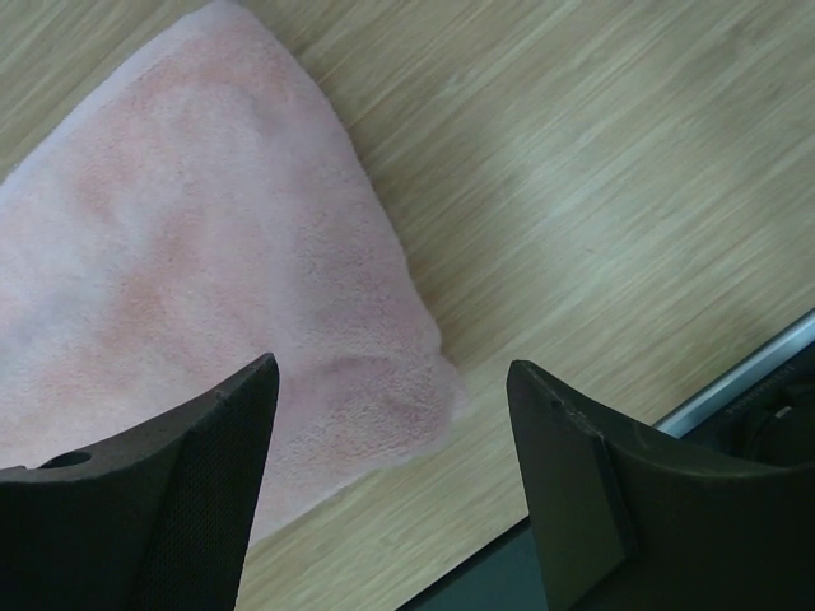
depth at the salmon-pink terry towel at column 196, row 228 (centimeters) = 19
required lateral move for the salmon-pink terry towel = left
